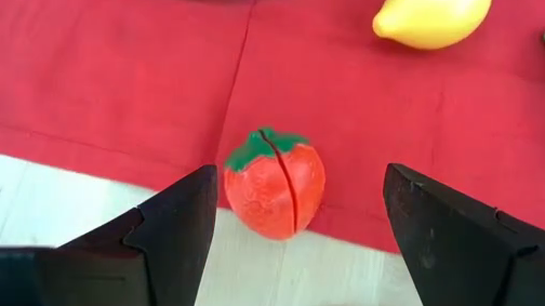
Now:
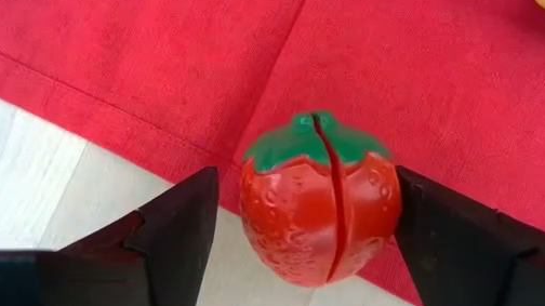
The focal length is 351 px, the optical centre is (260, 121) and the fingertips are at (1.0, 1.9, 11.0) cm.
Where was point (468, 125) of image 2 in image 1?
[361, 117]
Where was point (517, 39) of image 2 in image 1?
[378, 58]
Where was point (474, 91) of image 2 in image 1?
[359, 95]
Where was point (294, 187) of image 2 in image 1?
[259, 175]
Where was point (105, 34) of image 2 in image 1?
[111, 106]
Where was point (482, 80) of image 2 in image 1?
[363, 87]
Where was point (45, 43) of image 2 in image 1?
[71, 121]
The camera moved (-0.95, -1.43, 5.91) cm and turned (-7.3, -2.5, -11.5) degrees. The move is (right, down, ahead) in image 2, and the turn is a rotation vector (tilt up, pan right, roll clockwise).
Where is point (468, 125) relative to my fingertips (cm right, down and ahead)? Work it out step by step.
Same point in image 1: (361, 117)
Lens distortion: small
Corrected for the turn = (361, 117) rotated by (7.3, 2.5, 11.5) degrees = (382, 94)
Disparity in x = 382 − 468 = -86 px
Pixels from centre = 382 − 260 = 122 px
Depth = (focal length × move right − pixels from centre × move ahead) ÷ disparity = (351 × (-0.95) − 122 × 5.91) ÷ (-86) = (-333.45 − 721.02) ÷ (-86) = -1054.47 ÷ (-86) = 12.3 cm
Right of the camera = (x − centre x) × depth ÷ focal length = (468 − 260) × 12.3 ÷ 351 = 7.3 cm
Down from the camera = (y − centre y) × depth ÷ focal length = (125 − 121) × 12.3 ÷ 351 = 0.1 cm
From the fingertips = (right, down, depth) − fingertips = (7.3, 0.1, 12.3) − (1.0, 1.9, 11.0) = (6.3, -1.8, 1.3) cm
Between the fingers? no
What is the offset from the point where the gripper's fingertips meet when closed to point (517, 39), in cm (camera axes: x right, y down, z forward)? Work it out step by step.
Same point in image 1: (378, 58)
Lens distortion: small
Corrected for the turn = (378, 58) rotated by (7.3, 2.5, 11.5) degrees = (414, 37)
Disparity in x = 414 − 517 = -103 px
Pixels from centre = 414 − 260 = 154 px
Depth = (focal length × move right − pixels from centre × move ahead) ÷ disparity = (351 × (-0.95) − 154 × 5.91) ÷ (-103) = (-333.45 − 910.14) ÷ (-103) = -1243.59 ÷ (-103) = 12.1 cm
Right of the camera ≈ 9.0 cm
Down from the camera ≈ -2.9 cm
From the fingertips = (right, down, depth) − fingertips = (9.0, -2.9, 12.1) − (1.0, 1.9, 11.0) = (8.0, -4.8, 1.1) cm
Between the fingers? no
